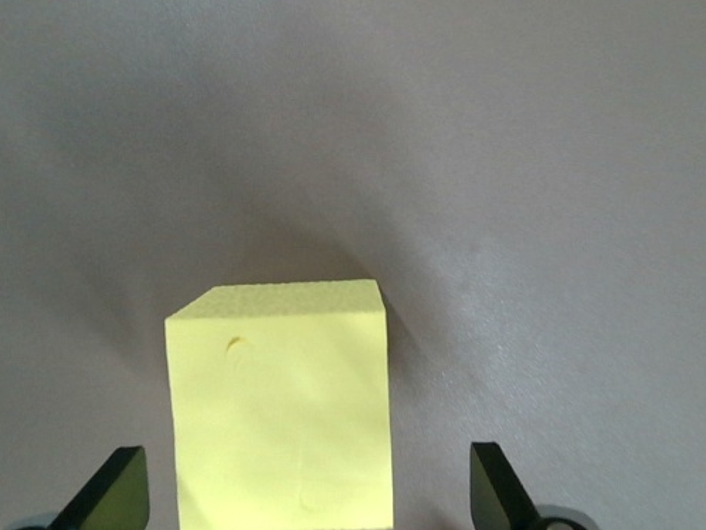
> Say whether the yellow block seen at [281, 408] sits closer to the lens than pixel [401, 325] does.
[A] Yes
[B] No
A
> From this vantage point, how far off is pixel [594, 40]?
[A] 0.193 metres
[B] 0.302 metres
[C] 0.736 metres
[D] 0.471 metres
A
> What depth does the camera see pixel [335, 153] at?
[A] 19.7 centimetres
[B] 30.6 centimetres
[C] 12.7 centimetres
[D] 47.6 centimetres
A
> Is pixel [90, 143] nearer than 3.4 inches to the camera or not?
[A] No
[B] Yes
A
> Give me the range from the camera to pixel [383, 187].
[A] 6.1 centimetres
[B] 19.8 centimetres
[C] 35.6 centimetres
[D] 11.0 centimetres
B
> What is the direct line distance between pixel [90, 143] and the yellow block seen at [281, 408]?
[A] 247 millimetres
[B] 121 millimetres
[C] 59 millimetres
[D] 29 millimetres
B
